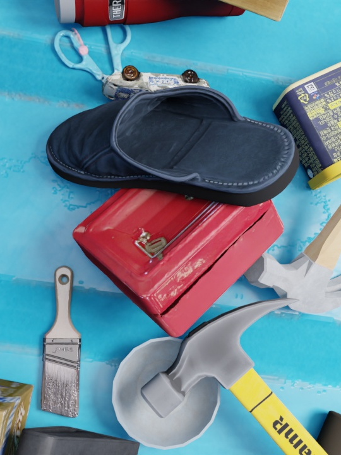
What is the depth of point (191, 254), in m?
0.50
